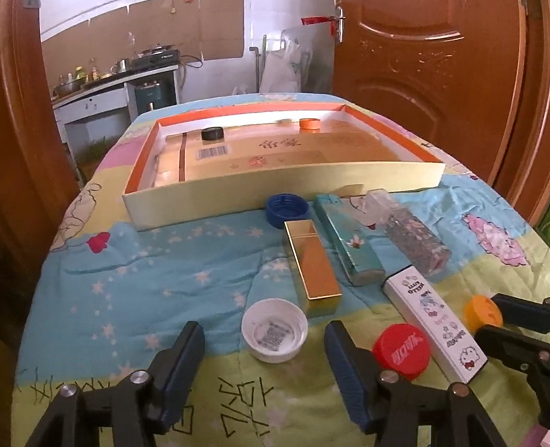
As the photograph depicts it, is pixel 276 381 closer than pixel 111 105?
Yes

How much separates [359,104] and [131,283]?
3.445ft

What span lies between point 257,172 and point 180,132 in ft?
0.767

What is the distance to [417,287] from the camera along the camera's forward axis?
0.129m

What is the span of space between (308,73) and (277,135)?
1.554 m

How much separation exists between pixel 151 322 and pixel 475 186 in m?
0.395

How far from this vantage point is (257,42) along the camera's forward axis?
5.767ft

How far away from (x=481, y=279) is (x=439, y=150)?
30.9 centimetres

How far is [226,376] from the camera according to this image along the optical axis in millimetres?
99

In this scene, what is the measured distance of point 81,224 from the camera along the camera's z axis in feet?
0.601

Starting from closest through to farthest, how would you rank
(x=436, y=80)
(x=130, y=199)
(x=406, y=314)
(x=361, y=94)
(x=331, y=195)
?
(x=406, y=314)
(x=130, y=199)
(x=331, y=195)
(x=436, y=80)
(x=361, y=94)

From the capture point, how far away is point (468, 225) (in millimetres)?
197

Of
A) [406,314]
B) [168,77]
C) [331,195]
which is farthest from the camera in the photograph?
[168,77]

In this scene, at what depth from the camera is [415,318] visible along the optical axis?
0.381 feet

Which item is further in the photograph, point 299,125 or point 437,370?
point 299,125

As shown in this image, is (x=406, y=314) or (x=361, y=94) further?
(x=361, y=94)

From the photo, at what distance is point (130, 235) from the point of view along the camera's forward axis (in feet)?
0.565

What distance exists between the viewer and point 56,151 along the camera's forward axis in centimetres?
19.2

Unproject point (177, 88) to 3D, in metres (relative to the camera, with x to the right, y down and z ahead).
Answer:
(-0.609, -0.889, 1.411)

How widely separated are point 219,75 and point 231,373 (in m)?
2.168

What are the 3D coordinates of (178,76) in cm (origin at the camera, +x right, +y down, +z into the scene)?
(-60.7, -98.3, 140.1)

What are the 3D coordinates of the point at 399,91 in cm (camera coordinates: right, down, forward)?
(41.3, -45.7, 70.7)

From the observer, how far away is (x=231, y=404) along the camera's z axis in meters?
0.088
